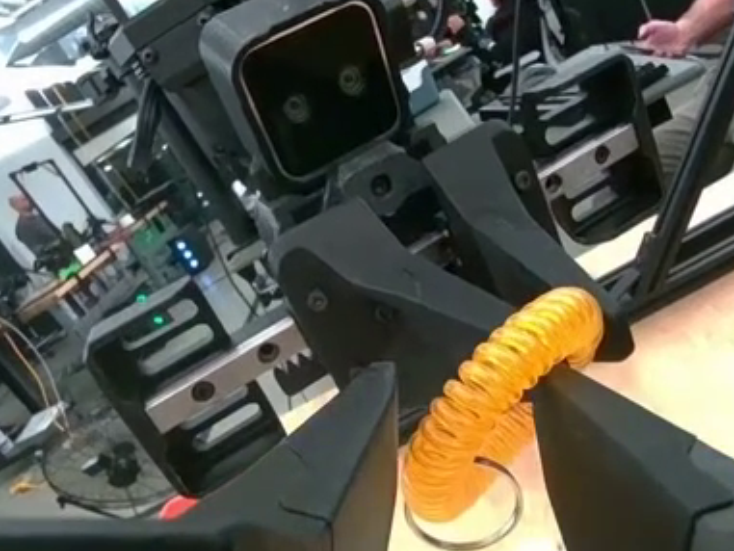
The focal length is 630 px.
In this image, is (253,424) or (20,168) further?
(20,168)

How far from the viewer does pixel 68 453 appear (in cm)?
242.4

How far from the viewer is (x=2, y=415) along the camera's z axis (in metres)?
4.063

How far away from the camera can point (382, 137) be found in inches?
7.74

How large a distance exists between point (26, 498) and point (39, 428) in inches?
19.18

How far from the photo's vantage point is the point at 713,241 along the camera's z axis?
563 mm

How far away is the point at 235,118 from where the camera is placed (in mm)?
196

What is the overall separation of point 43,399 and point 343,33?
457.3cm

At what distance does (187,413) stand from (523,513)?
32.7 centimetres

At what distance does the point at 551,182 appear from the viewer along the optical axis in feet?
0.658

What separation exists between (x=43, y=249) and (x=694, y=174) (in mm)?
4959

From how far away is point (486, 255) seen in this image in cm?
14.9

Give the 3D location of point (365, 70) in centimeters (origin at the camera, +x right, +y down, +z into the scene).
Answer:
(0.0, -6.2, 18.7)

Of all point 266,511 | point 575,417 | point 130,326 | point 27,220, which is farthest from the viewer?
point 27,220

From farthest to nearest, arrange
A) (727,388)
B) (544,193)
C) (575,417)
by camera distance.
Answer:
(727,388) → (544,193) → (575,417)

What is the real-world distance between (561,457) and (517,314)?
0.090 ft

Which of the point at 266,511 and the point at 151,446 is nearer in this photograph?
the point at 266,511

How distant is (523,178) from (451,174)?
0.024m

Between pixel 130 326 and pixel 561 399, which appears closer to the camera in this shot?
pixel 561 399

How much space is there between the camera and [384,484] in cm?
8.6

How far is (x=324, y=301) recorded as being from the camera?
165 millimetres

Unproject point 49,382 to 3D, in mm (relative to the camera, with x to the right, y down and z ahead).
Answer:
(-2072, 700, 4185)

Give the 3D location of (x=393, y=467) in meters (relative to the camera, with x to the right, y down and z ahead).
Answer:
(0.004, 0.029, 0.093)
